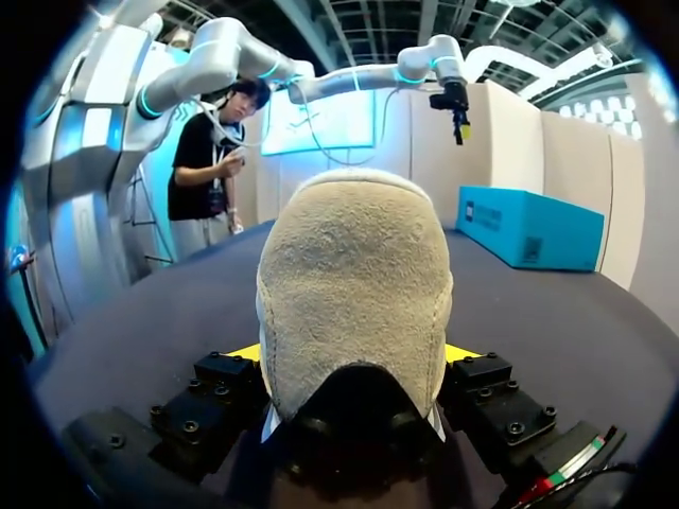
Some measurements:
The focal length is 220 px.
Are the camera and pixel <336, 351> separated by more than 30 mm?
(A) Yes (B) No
(A)
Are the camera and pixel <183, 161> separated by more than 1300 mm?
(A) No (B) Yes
(A)
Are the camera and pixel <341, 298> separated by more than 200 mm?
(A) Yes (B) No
(B)
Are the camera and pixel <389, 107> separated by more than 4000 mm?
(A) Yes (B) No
(B)
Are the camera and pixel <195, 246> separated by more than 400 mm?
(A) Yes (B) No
(A)
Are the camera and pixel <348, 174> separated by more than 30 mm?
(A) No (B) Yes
(B)
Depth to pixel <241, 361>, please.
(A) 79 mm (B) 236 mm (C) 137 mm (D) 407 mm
(A)
